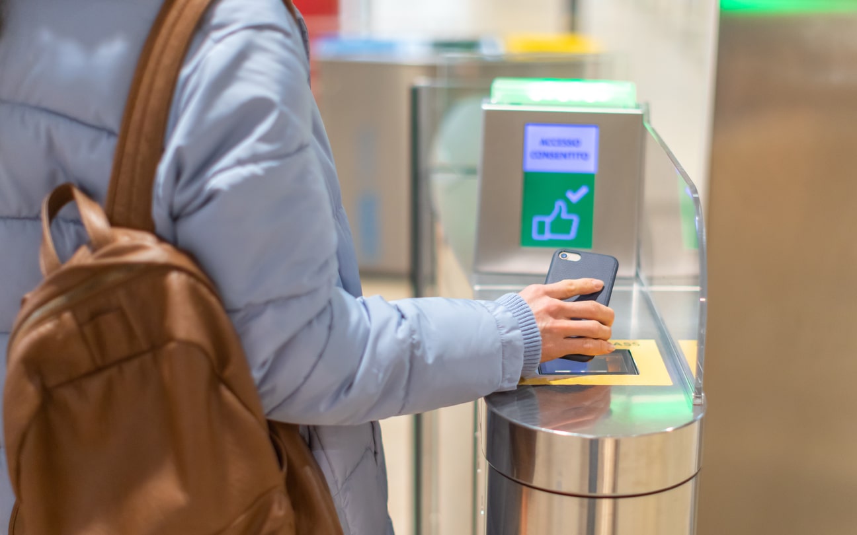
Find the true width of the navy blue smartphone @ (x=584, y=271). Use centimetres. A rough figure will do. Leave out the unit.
9
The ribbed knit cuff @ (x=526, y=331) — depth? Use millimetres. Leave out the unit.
1475
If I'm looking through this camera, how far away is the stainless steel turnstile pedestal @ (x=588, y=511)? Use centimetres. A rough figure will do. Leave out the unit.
147
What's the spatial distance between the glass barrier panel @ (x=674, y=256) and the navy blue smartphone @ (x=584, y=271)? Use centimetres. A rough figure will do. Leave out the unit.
14
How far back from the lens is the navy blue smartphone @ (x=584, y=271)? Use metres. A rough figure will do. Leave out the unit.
1.62
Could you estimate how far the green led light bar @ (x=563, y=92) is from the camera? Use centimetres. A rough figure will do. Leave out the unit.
186
